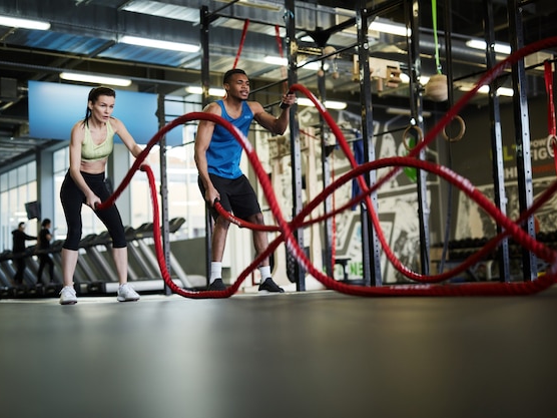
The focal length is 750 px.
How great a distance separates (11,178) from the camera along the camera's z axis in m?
24.9

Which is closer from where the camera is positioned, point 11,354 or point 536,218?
point 11,354

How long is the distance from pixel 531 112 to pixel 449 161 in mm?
10884

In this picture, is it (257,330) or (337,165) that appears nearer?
(257,330)

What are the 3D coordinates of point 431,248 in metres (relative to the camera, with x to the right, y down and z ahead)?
(3.51, 0.90, 17.21)

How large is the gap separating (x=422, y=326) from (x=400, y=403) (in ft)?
2.94

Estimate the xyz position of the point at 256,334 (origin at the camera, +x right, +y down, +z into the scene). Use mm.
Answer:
(-56, 324, 1939)

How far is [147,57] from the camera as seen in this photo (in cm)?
1249

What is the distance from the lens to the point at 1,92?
14417mm

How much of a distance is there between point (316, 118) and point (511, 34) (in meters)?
12.1

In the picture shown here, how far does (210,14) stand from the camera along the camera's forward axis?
727 centimetres

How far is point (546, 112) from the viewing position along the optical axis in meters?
14.9

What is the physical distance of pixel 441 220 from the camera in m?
17.8

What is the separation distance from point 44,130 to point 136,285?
9.14 feet

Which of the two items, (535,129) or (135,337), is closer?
(135,337)

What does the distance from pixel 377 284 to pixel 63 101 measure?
25.5 ft

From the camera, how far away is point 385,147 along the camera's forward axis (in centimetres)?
1724

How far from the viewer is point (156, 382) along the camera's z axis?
1259 mm

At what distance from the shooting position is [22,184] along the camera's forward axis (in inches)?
935

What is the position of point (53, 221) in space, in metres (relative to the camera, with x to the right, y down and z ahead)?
(-6.17, 0.33, 20.65)

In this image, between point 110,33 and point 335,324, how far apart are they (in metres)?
9.16

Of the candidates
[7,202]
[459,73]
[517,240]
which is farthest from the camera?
[7,202]

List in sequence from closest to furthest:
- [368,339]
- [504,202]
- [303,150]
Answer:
[368,339], [504,202], [303,150]
